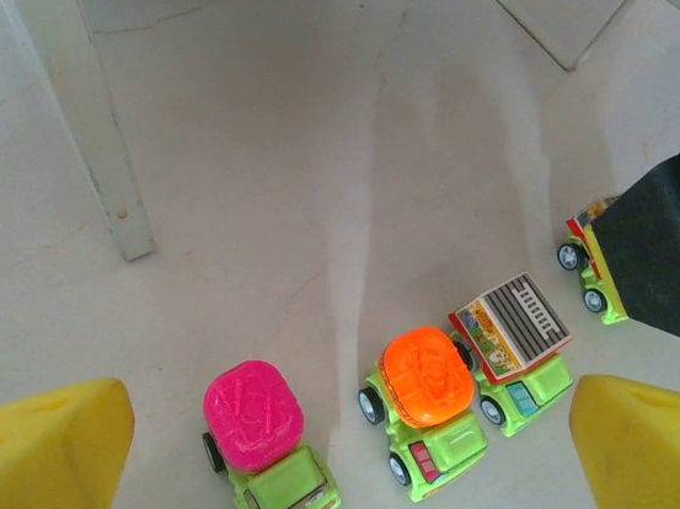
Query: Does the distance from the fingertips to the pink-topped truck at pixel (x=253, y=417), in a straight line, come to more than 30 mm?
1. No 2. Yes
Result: 2
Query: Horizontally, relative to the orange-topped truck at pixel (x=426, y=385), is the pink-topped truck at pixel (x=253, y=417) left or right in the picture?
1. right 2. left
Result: 2
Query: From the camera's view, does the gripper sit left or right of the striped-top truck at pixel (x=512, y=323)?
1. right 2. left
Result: 2
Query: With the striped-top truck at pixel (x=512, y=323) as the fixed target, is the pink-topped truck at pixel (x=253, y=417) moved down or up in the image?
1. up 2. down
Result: 1
